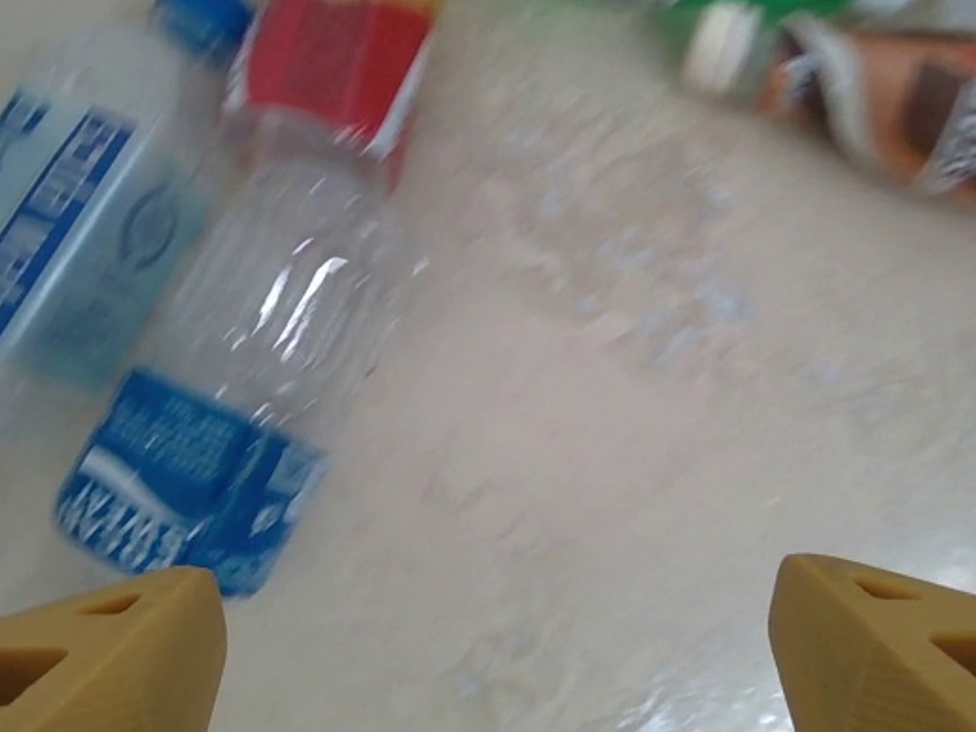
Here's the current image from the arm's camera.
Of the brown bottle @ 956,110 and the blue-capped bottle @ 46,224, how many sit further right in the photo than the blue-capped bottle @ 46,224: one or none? One.
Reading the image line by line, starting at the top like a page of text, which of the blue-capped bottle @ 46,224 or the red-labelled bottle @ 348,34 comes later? The blue-capped bottle.
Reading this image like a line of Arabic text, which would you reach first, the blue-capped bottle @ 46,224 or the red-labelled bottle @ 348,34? The red-labelled bottle.
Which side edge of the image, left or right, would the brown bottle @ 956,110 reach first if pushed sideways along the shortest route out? Right.
